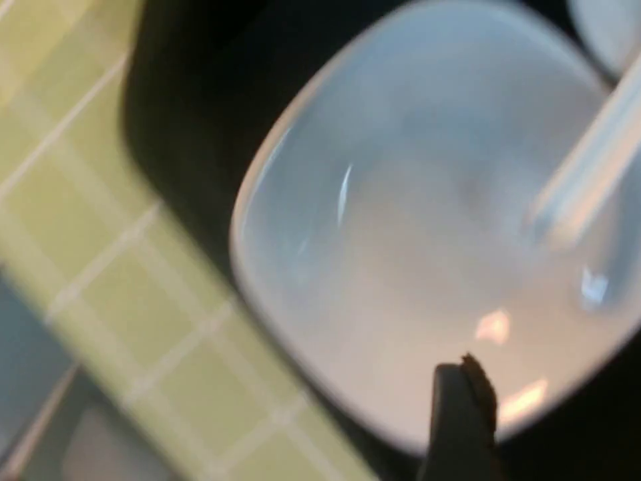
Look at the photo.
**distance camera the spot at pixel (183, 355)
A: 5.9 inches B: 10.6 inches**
B: 10.6 inches

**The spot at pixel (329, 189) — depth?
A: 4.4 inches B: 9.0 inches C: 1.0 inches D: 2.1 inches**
B: 9.0 inches

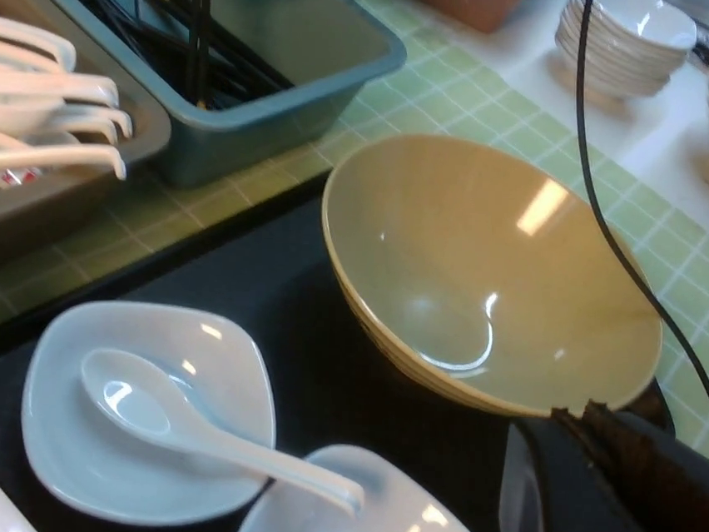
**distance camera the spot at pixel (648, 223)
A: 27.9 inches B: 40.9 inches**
A: 27.9 inches

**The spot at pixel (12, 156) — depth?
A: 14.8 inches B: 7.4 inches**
A: 14.8 inches

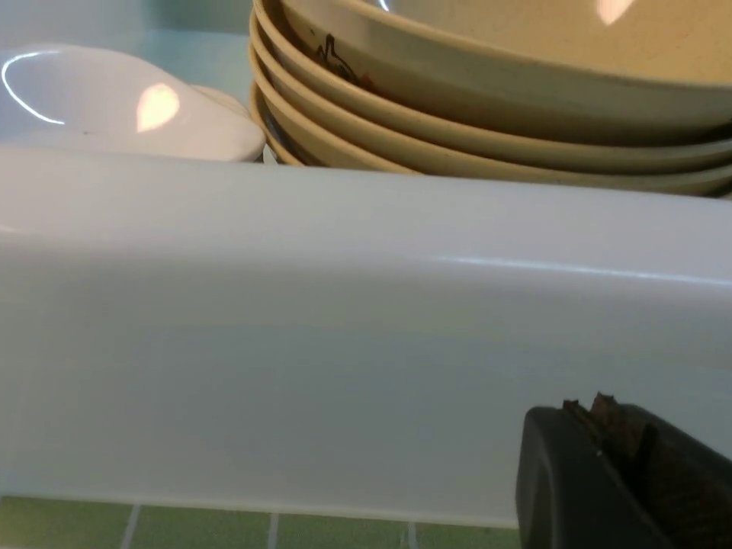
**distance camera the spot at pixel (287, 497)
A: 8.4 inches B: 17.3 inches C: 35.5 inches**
A: 8.4 inches

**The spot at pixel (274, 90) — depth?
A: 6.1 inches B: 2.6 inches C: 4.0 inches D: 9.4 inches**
D: 9.4 inches

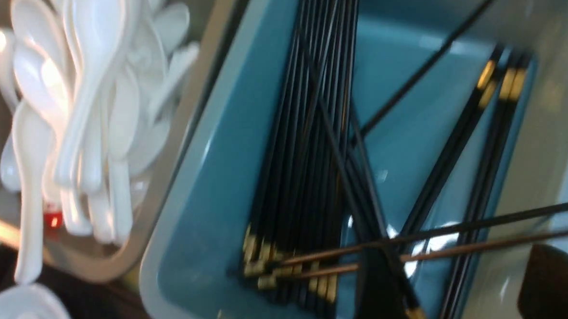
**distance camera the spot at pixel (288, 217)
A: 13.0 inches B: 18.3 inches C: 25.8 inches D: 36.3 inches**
A: 13.0 inches

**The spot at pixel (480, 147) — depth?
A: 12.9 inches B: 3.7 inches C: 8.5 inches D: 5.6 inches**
A: 12.9 inches

